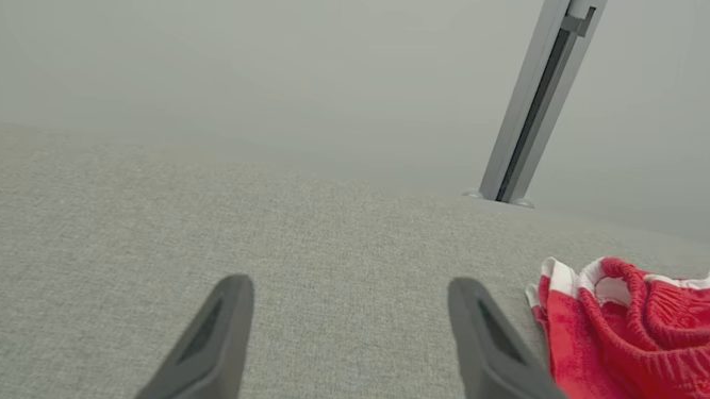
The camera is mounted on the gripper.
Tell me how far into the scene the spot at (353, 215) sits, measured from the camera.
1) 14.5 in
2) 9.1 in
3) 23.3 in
1) 14.5 in
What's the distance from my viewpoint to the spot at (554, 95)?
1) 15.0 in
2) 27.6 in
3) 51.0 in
2) 27.6 in
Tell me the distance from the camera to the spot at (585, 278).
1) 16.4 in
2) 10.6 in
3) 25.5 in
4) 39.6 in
2) 10.6 in
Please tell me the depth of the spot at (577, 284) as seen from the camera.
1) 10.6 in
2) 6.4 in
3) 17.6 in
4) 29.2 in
1) 10.6 in
